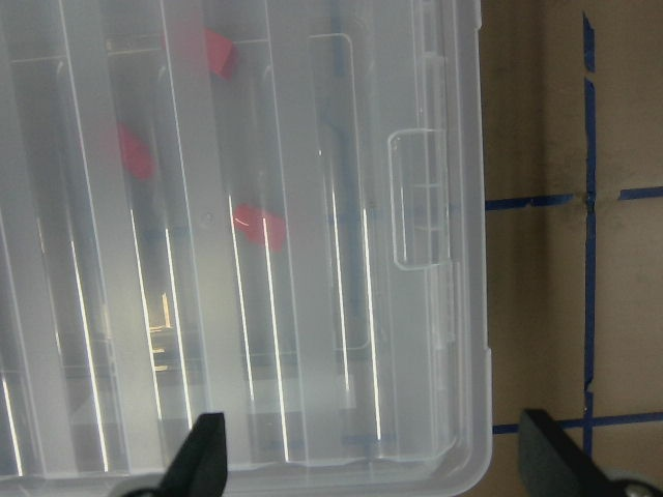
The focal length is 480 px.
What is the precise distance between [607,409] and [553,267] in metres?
0.168

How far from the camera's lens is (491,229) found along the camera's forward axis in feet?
1.559

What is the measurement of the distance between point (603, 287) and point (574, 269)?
1.41 inches

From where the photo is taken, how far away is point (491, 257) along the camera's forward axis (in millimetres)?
480

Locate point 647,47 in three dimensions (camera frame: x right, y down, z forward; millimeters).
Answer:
(294, -188, 450)

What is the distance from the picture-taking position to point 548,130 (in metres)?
0.461

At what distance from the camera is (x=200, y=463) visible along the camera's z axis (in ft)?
0.389

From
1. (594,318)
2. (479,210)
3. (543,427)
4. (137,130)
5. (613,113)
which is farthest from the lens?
(594,318)

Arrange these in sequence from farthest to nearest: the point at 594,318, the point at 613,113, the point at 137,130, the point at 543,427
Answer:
the point at 594,318 → the point at 613,113 → the point at 137,130 → the point at 543,427

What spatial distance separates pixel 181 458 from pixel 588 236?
0.465m

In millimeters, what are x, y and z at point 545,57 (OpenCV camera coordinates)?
(196, -178, 451)

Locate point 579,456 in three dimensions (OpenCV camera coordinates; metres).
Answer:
(0.059, 0.051, 0.116)

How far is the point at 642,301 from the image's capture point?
1.597 feet

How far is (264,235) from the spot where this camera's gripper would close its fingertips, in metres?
0.282

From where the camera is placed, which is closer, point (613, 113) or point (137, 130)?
point (137, 130)

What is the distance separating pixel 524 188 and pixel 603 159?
0.264 feet

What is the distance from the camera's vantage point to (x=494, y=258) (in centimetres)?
48.0

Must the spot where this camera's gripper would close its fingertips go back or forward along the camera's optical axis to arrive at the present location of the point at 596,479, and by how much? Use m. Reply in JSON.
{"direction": "back", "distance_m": 0.050}

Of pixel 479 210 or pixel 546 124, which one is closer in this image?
pixel 479 210

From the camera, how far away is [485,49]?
1.476 ft

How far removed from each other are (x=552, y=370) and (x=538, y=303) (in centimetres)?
7.4

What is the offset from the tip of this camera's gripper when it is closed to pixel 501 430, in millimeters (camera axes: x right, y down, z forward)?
(164, 137, 348)

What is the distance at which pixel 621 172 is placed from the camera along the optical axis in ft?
1.533

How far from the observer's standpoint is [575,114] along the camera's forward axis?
0.459 m

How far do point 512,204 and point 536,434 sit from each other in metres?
0.372

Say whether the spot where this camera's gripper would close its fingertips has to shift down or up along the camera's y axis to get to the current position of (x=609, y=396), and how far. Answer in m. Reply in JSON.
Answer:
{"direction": "down", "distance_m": 0.099}

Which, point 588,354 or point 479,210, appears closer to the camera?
point 479,210
